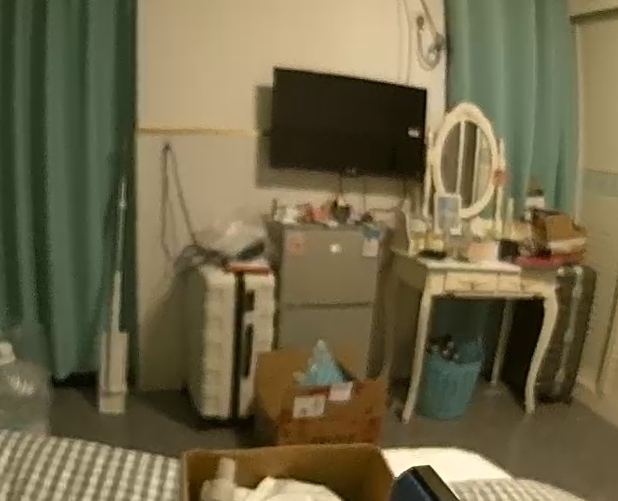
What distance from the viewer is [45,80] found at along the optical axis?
1.963 m

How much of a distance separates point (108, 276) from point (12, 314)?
0.476 m

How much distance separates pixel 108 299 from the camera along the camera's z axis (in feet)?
7.094

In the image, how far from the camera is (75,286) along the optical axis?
2.163 meters

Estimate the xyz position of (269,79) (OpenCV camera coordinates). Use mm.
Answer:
(-141, -736, 2228)

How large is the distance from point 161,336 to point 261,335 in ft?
1.841

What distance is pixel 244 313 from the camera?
1926 mm

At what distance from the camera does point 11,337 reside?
187.7 centimetres

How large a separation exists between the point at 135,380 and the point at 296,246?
97.8cm

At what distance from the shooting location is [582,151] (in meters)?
2.652

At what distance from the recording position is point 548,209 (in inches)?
105.56

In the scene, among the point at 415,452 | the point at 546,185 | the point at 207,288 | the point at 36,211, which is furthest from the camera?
the point at 546,185

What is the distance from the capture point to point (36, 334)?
2073 mm

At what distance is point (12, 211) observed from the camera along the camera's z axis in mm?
2023

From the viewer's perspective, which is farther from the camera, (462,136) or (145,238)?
(462,136)

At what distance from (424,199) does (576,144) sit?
1.055 m

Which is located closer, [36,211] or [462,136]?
[36,211]

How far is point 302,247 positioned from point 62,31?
53.22 inches

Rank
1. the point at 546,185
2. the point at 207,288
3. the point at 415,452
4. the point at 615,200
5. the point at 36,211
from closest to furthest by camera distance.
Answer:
the point at 415,452
the point at 207,288
the point at 36,211
the point at 615,200
the point at 546,185

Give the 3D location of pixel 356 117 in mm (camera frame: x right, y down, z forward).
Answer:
(223, -577, 2296)

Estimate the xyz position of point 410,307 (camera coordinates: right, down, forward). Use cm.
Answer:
(45.0, 23.5, 230.9)

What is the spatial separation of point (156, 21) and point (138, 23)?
7.7 centimetres

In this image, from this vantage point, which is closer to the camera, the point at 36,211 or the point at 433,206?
the point at 36,211
